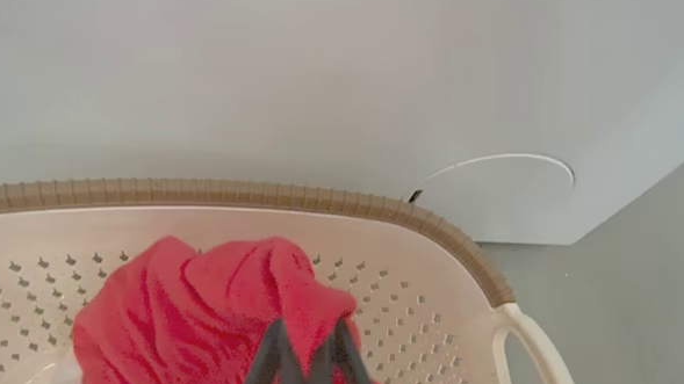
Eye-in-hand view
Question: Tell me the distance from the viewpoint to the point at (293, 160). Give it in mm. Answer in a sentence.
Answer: The camera is separated from the point at (293, 160) by 301 mm.

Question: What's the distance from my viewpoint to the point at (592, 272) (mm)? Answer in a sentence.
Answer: The estimated depth of the point at (592, 272) from the camera is 447 mm.

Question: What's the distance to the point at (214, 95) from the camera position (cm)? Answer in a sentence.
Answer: The range from the camera to the point at (214, 95) is 24.8 cm.

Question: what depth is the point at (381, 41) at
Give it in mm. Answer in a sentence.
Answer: The point at (381, 41) has a depth from the camera of 231 mm.

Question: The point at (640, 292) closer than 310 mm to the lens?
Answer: No

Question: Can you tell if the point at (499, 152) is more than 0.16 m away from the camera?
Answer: Yes

